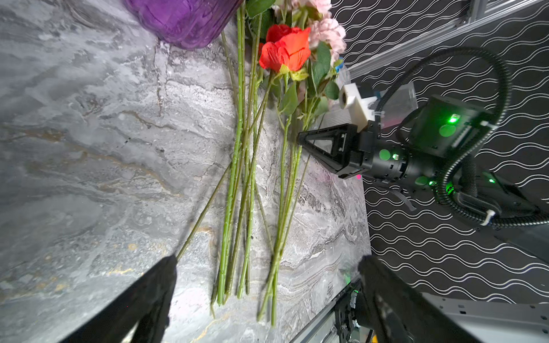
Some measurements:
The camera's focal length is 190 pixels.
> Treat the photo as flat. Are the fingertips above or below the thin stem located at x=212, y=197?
below
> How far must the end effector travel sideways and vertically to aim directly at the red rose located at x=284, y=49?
right by 2.3 centimetres; up by 9.7 centimetres
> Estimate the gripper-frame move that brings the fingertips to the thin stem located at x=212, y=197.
left by 6.3 centimetres; down by 4.3 centimetres; forward by 11.5 centimetres
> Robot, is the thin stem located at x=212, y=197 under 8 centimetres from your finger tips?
no
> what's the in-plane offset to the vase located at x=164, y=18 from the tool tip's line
left by 10.3 centimetres; up by 12.0 centimetres
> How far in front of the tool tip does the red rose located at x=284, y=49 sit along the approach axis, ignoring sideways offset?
22.5 centimetres
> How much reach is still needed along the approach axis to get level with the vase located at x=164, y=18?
17.1 centimetres
